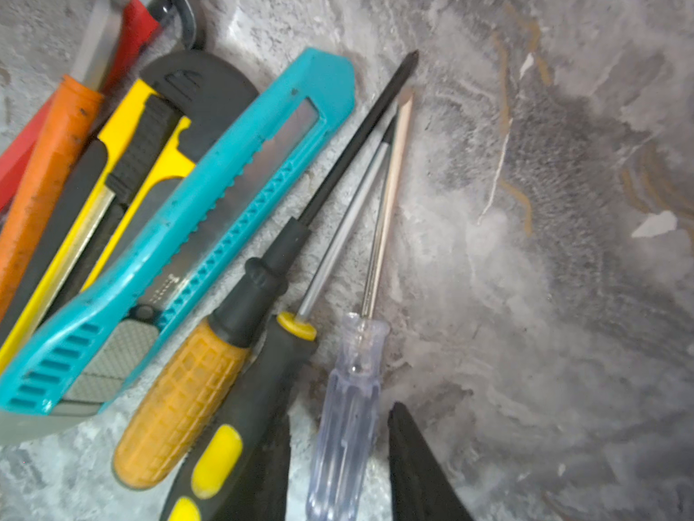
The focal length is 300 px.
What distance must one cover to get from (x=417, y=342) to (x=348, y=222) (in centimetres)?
4.6

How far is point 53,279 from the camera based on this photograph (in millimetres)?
102

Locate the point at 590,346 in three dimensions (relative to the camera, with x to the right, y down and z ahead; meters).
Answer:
(0.079, 0.026, 0.102)

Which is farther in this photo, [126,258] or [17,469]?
[17,469]

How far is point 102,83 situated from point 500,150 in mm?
137

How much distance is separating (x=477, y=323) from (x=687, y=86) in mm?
93

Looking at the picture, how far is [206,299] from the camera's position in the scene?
0.367 feet

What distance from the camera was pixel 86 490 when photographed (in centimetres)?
11.9

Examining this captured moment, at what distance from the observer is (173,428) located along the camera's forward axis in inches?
3.65

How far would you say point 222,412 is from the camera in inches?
3.77

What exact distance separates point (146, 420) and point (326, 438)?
2.27 inches

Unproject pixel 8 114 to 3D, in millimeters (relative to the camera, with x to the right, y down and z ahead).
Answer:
(-140, -57, 116)

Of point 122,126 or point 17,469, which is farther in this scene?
point 17,469

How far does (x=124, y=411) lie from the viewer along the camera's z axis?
11.7cm

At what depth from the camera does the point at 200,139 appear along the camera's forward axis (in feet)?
0.303

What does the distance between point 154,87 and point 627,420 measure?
181 millimetres

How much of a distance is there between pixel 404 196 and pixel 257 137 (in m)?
0.051

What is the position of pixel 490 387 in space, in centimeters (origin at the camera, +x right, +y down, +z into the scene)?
(4.8, 4.0, 10.5)

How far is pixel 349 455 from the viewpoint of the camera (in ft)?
0.341

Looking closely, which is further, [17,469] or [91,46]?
[17,469]

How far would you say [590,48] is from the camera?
9.8 centimetres
